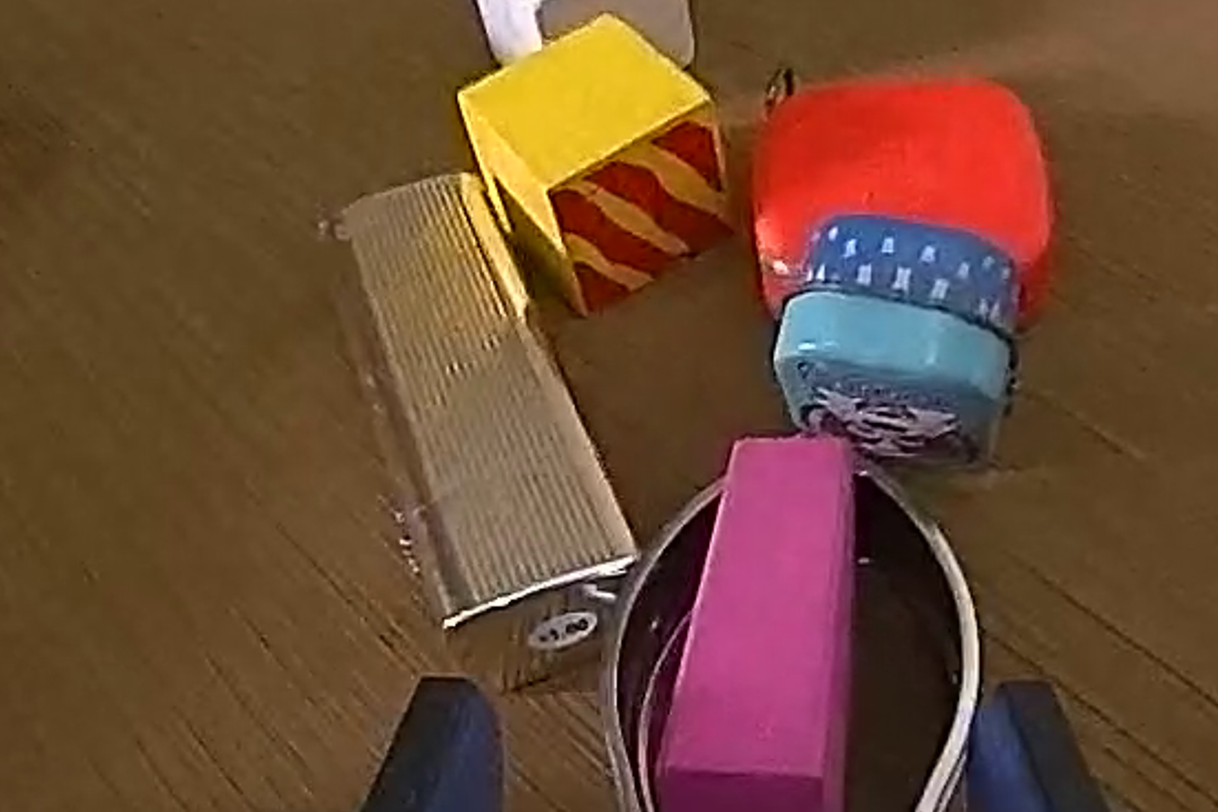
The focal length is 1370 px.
Which way, right or left, should the blue tin at (894,370) be pushed, as seen from the camera, to bring it to the middle of the picture?
Answer:
left
With pixel rows counted downward from the top edge, which has the smaller row number, the silver bar or the yellow cube at (595,160)?
Answer:
the yellow cube
